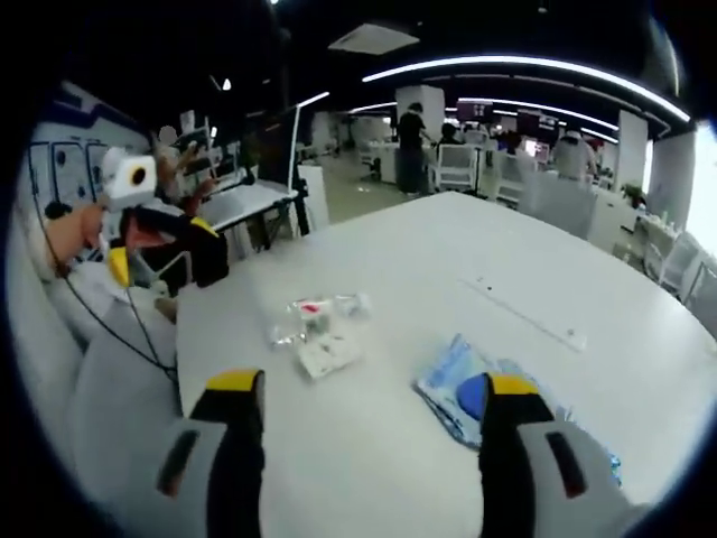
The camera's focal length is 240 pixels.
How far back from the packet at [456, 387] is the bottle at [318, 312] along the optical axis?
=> About 7.6 cm
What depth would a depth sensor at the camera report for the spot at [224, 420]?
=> About 5.7 cm
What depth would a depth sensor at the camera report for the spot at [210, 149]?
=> About 346.8 cm
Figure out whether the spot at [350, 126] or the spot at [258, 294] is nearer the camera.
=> The spot at [258, 294]
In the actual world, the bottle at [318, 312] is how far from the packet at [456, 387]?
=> About 22.4 cm
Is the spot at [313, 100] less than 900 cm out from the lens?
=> Yes
